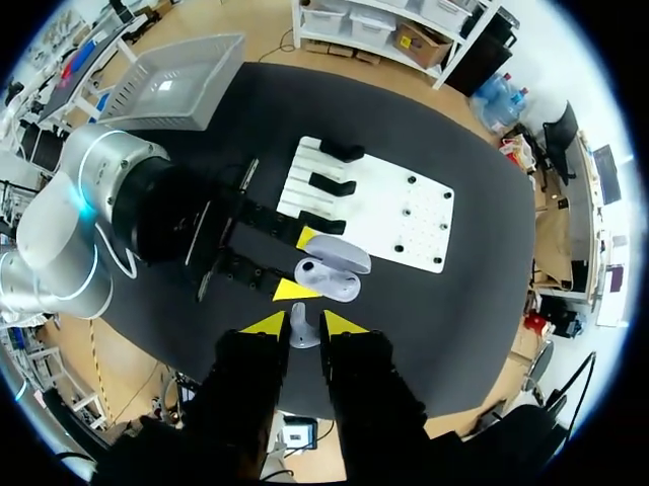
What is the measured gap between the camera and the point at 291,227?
0.164 metres

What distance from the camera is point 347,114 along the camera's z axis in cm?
34.5

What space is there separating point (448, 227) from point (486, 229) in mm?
119

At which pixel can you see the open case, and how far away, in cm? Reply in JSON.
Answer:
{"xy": [331, 267], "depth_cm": 15.3}

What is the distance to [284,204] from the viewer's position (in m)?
0.321

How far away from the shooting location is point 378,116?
34.7cm

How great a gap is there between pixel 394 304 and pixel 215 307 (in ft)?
0.962

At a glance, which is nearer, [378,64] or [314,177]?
[314,177]

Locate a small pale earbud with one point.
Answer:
[301,326]

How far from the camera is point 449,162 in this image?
0.344 metres

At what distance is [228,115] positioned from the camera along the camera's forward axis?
33.9 centimetres

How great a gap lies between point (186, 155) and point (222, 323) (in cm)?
30.8

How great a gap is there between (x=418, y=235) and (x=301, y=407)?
14.75 inches

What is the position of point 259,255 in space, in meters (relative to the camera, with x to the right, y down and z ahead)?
(-0.081, 0.030, 0.320)

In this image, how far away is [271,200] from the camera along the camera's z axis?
32.8 cm

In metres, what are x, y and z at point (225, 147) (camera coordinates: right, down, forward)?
(-0.152, -0.157, 0.333)

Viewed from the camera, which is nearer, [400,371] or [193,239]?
[193,239]

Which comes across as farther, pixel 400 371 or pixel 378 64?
pixel 378 64

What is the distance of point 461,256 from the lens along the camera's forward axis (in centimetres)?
33.2
